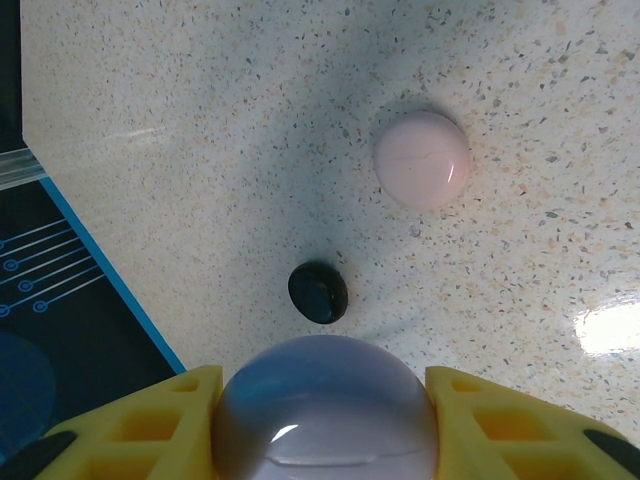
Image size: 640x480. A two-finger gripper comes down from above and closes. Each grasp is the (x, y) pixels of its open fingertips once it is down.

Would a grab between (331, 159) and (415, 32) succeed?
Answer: No

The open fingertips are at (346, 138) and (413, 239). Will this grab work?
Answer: No

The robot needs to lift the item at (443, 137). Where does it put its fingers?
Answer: [[390, 101], [462, 216]]

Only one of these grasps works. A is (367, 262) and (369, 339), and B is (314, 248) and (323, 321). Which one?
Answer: B

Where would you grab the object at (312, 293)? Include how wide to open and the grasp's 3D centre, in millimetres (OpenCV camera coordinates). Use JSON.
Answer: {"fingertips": [[293, 252], [353, 325]], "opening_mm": 71, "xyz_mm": [1, 34, 296]}

